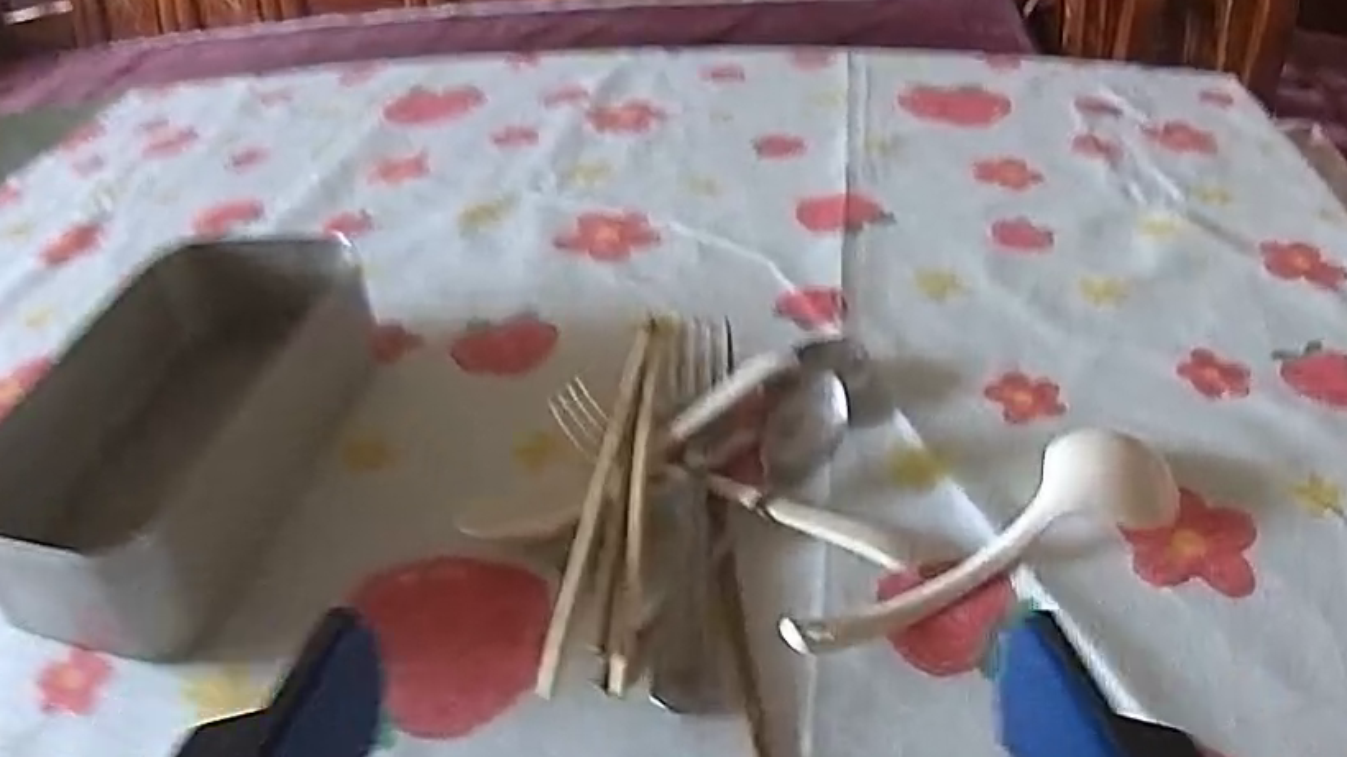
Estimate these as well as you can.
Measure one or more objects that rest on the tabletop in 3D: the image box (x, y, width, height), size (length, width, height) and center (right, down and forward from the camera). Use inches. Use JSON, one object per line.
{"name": "white ladle", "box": [780, 429, 399, 225], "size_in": [6.0, 1.5, 1.0], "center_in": [4.1, 2.1, 12.8]}

